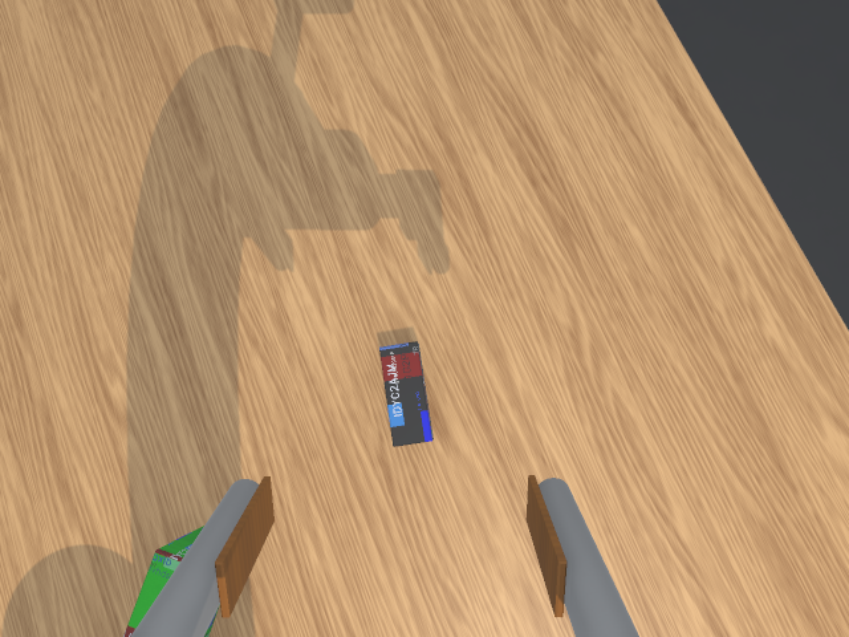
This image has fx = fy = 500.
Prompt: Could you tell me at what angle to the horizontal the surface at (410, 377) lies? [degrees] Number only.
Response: 0

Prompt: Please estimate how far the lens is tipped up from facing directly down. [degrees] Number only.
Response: 10

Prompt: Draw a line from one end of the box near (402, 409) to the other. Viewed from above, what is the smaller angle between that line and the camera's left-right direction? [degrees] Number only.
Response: 81

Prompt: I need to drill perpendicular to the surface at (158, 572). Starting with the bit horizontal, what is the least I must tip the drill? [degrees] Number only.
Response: 90

